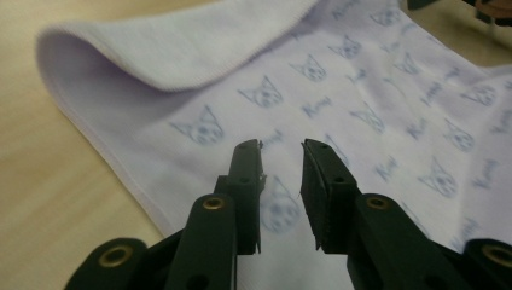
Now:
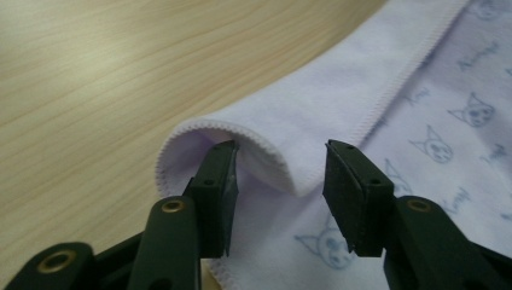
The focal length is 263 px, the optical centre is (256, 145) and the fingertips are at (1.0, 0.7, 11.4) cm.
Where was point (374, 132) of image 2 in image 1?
[258, 56]
